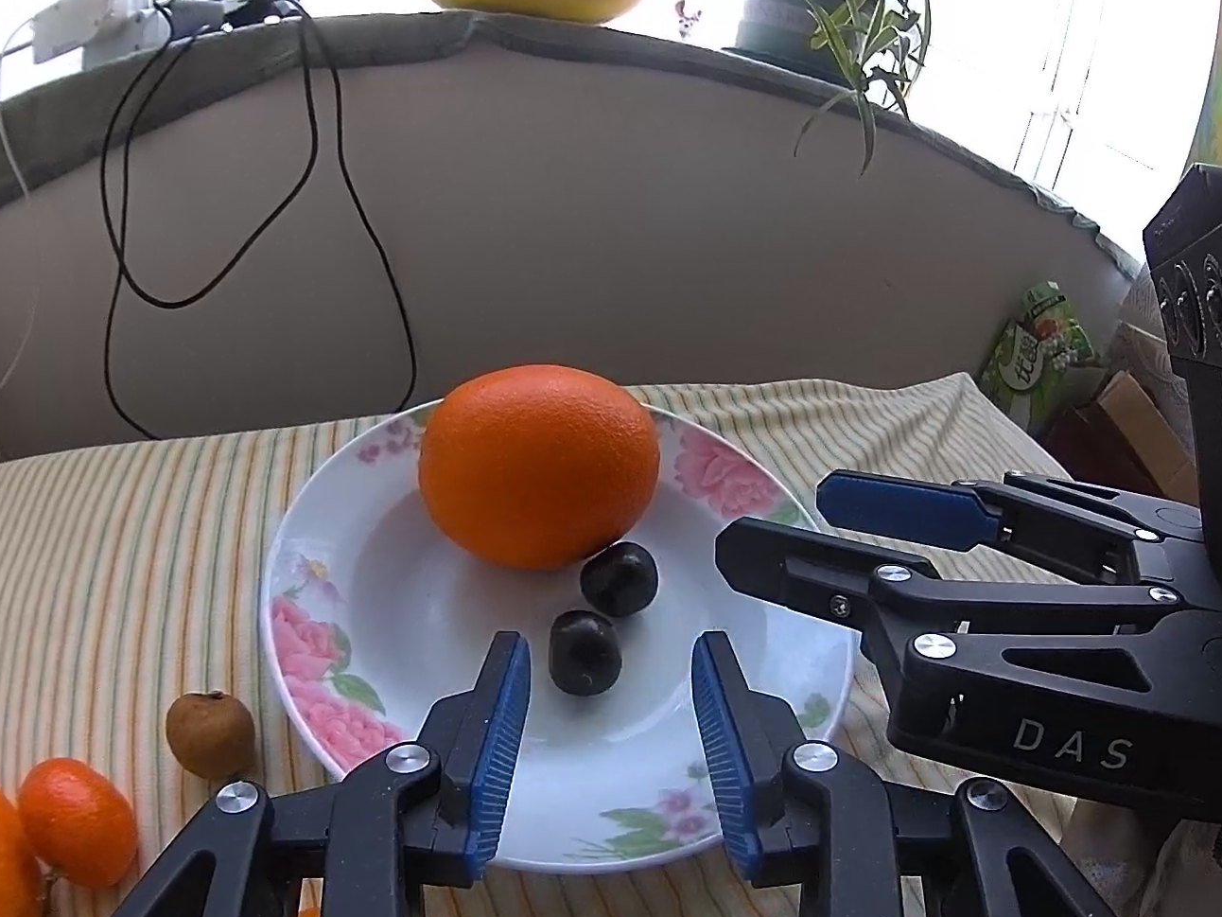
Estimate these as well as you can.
(1) Let me know whether the tangerine near (540, 461) exceeds 3.4 cm in width. Return a boolean.
Solution: True
(2) The green packet or the plant, which one's closer?
Solution: The plant
(3) Give the 3D distance separating the white floral plate near (377, 619) and the tangerine near (540, 461). Use cm.
Solution: Approximately 6.8 cm
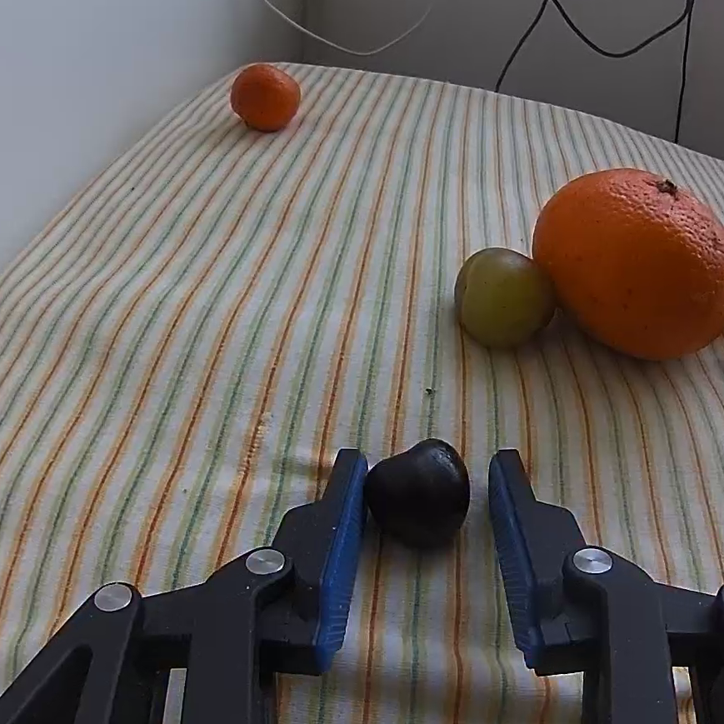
(4) Let me know whether the green fruit near (501, 296) exceeds 5 cm in width. Return a boolean.
Solution: False
(5) The green fruit near (501, 296) or the dark fruit near (418, 491), which one's closer?
Solution: The dark fruit
(6) Give the 3D distance separating the green fruit near (501, 296) and the dark fruit near (418, 491). Use cm.
Solution: Approximately 6.8 cm
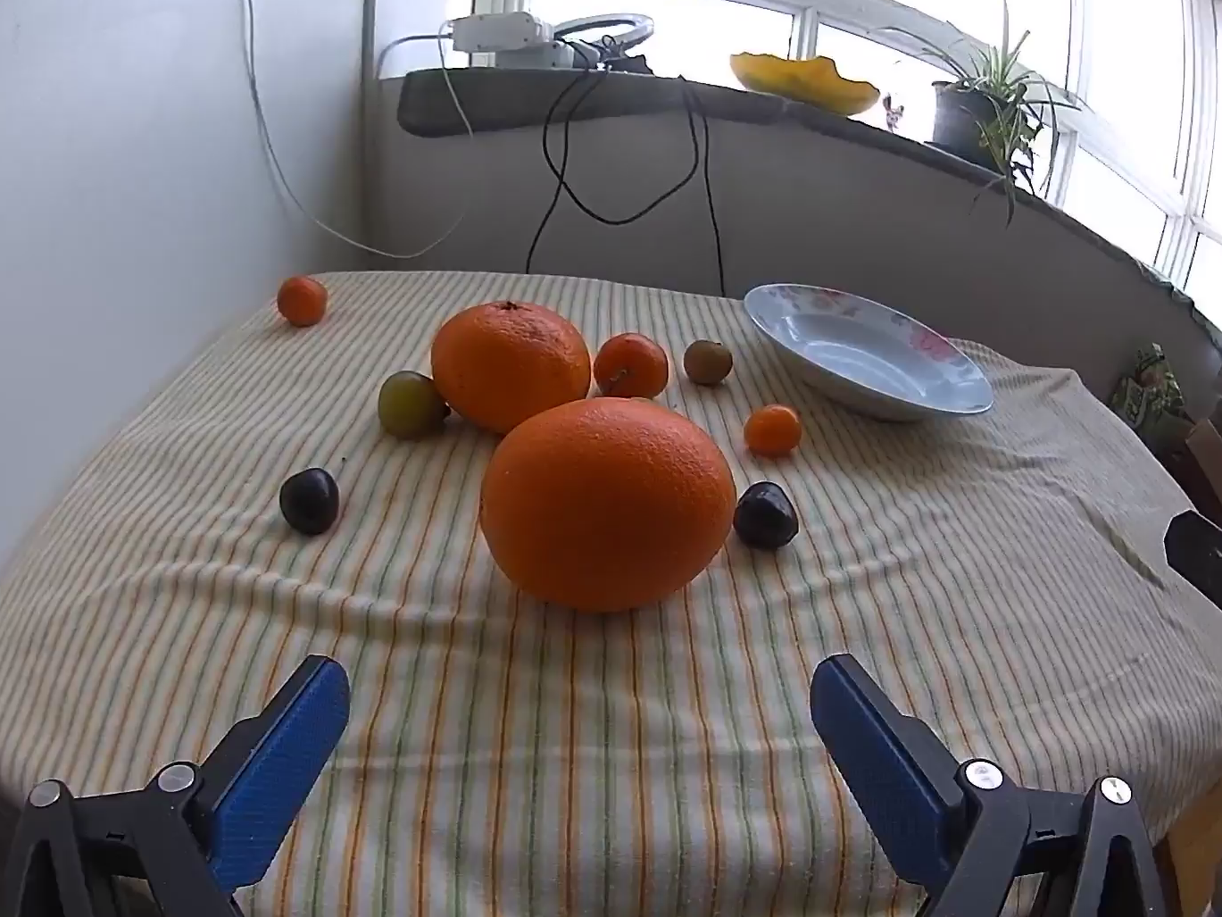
(7) Let me know whether the large orange near (609, 500) exceeds 10 cm in width. Return a boolean.
Solution: False
(8) The flowered white plate or the green fruit near (411, 407), which one's closer?
Solution: The green fruit
(9) Give the 3D distance separating the green fruit near (411, 407) and the flowered white plate near (867, 355). Use cm.
Solution: Approximately 30.7 cm
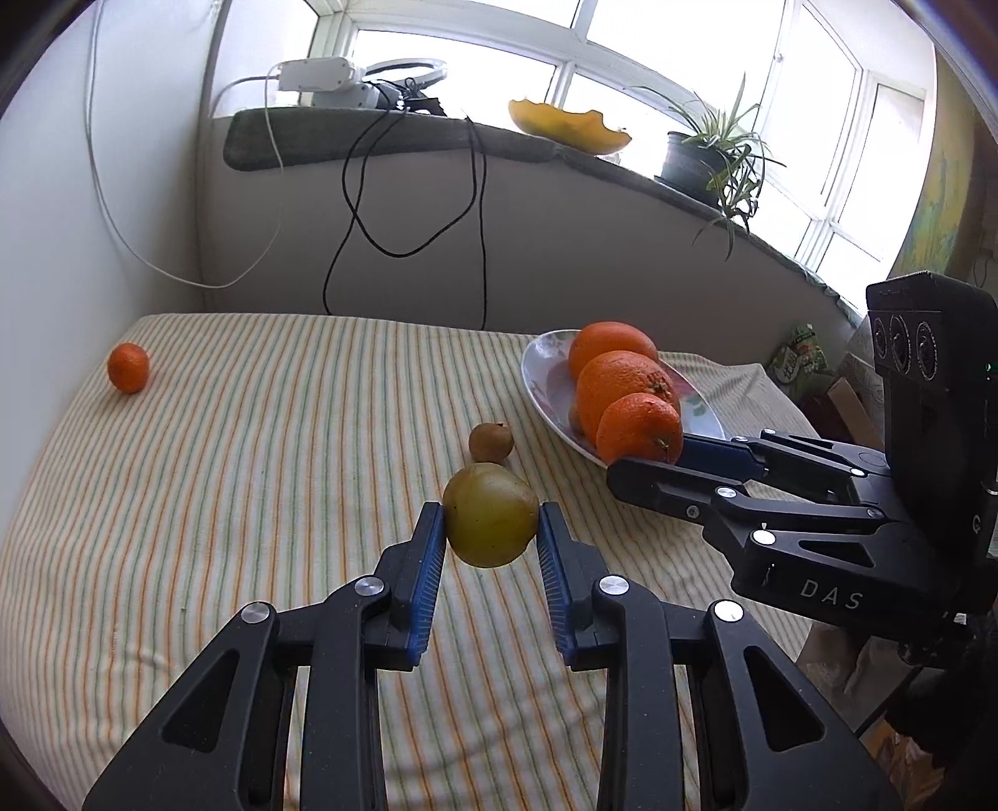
(10) Let me know whether the smooth green fruit near (490, 508) exceeds 4.2 cm in width. Return a boolean.
Solution: False
(11) The smooth green fruit near (490, 508) or the small brown fruit near (490, 443), which one's closer?
Solution: The smooth green fruit
(12) Give the 3D distance separating the smooth green fruit near (490, 508) and the plate near (549, 384). Use cm.
Solution: Approximately 19.0 cm
